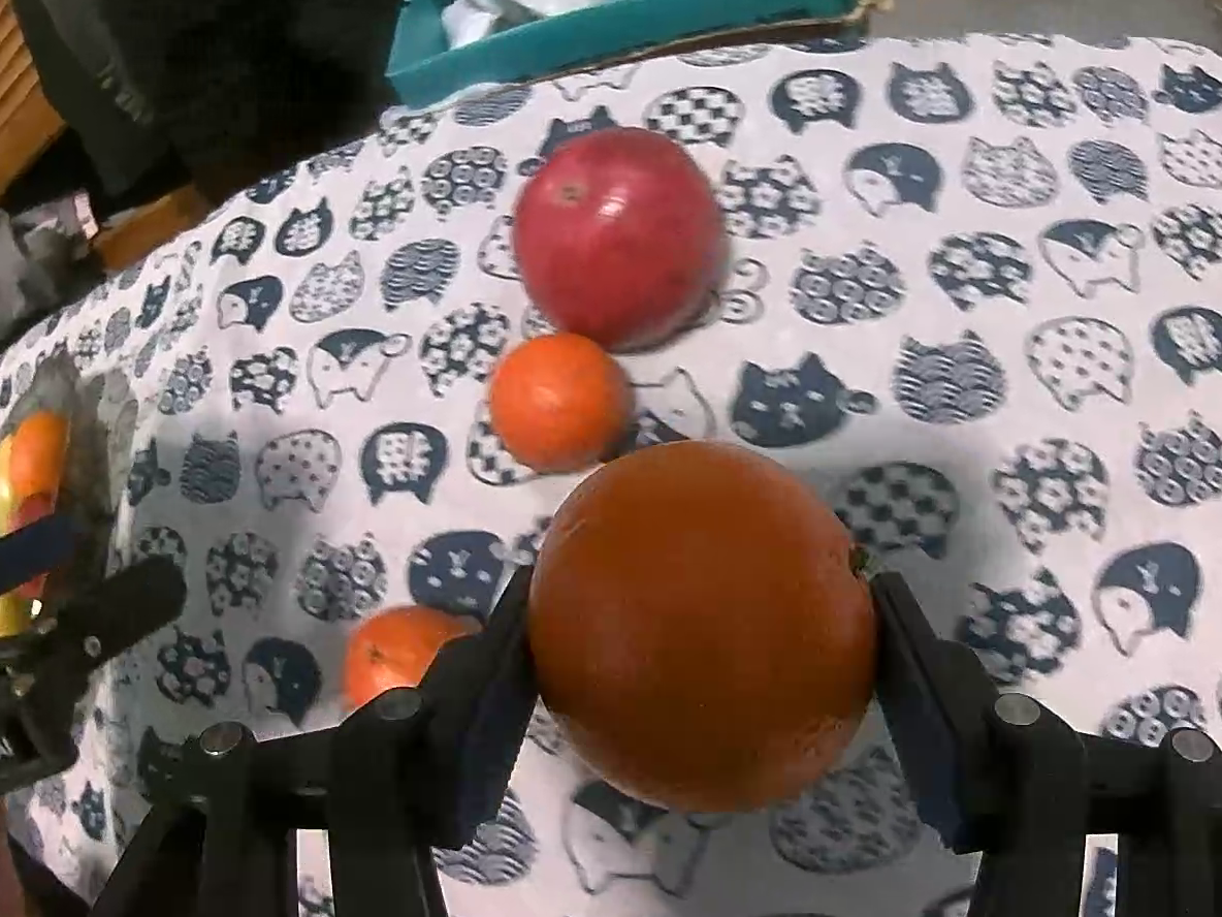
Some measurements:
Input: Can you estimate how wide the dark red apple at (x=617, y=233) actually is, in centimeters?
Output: About 7 centimeters.
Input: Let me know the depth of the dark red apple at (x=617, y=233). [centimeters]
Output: About 18 centimeters.
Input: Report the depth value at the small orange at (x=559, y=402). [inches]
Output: About 7 inches.
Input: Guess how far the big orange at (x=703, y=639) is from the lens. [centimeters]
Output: About 8 centimeters.
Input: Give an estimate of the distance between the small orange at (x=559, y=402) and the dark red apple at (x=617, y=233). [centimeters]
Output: About 5 centimeters.
